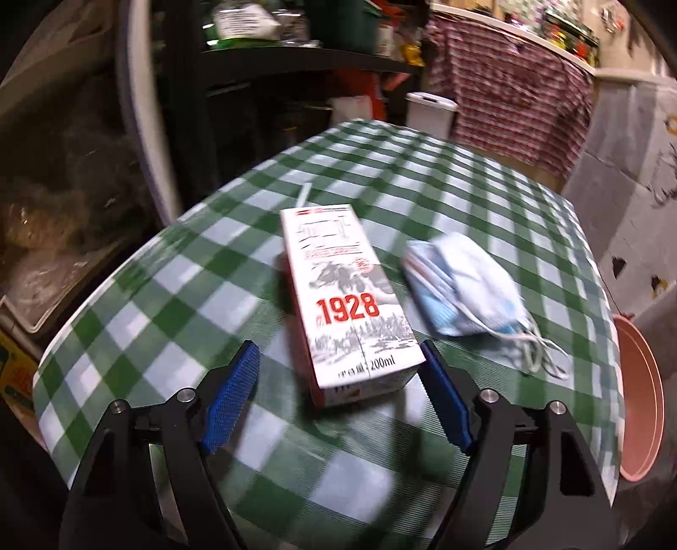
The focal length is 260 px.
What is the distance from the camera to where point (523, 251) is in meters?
0.22

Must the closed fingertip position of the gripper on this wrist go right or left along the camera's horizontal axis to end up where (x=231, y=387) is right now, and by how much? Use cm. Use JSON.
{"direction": "left", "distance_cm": 3.9}

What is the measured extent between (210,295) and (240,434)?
0.312ft

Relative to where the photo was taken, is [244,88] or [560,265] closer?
[560,265]

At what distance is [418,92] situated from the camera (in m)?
0.85

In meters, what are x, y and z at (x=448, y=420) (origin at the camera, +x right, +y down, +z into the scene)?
(0.038, 0.050, 0.074)

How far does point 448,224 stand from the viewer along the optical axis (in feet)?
0.79

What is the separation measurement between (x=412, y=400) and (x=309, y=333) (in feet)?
0.23

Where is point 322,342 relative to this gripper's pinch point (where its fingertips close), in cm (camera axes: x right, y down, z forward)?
(-0.7, -0.8, -2.8)

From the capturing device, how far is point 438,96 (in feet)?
2.86

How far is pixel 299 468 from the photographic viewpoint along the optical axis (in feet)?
0.32

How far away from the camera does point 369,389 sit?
0.10 metres

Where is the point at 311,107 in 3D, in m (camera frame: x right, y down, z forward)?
(-0.065, -0.396, 0.519)

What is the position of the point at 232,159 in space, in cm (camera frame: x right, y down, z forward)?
(-20.4, -22.2, 43.1)

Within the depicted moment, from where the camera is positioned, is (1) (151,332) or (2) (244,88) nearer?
(1) (151,332)

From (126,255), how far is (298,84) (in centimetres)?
53.1

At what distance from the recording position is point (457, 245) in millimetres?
171

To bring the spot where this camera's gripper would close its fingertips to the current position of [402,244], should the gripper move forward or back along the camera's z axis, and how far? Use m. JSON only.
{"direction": "forward", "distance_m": 0.081}

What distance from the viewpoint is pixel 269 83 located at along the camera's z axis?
432 millimetres

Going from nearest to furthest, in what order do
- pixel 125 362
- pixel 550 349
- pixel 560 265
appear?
pixel 125 362 → pixel 550 349 → pixel 560 265

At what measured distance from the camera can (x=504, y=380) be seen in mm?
133

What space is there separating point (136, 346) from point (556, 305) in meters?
0.34

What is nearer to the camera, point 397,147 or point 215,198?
point 215,198

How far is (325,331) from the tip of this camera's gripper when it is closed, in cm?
2.8

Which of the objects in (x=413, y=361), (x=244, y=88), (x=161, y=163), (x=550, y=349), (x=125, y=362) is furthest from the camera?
(x=244, y=88)

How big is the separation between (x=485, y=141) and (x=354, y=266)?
121.1 cm

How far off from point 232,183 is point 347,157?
157 mm
